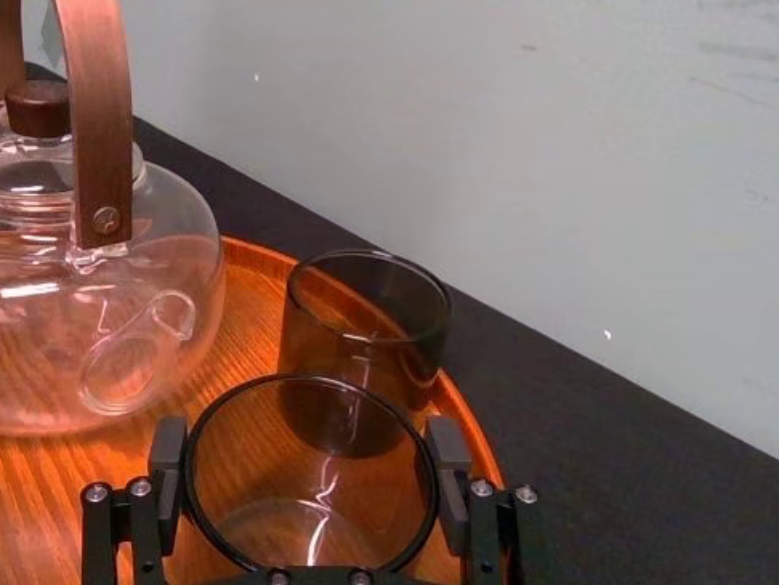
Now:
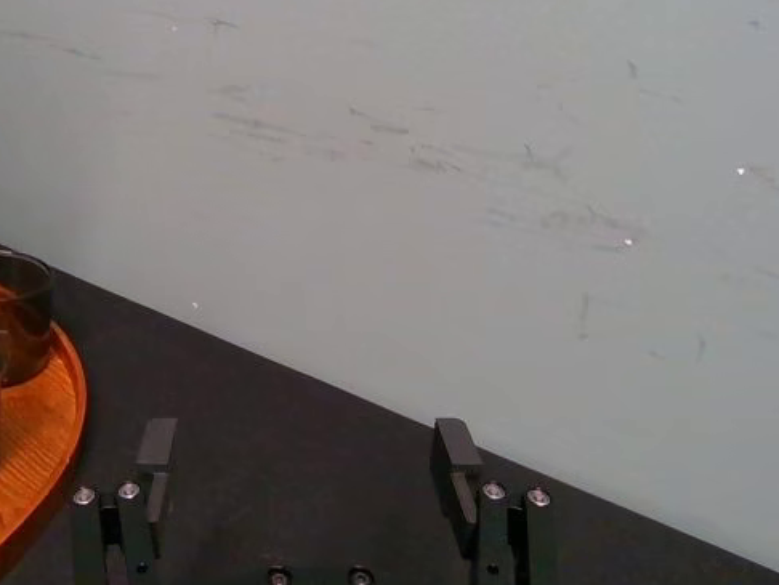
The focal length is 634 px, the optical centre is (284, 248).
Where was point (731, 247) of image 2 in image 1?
out of view
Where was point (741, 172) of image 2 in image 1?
out of view
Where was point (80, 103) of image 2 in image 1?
[458, 36]
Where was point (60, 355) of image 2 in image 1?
[436, 404]
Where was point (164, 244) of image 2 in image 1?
[566, 242]
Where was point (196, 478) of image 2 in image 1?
out of view
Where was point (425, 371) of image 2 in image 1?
out of view
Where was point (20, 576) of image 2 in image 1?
out of view
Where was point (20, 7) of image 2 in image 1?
out of view
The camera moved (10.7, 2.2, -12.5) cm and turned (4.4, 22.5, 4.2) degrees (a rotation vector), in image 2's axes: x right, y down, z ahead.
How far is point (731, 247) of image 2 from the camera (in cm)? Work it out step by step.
Match in image 1: out of view, so can't triangulate
Depth by eye ≈ 34.2 cm
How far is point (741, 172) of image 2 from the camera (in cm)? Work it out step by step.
Match in image 1: out of view, so can't triangulate
Depth by eye ≈ 33.1 cm
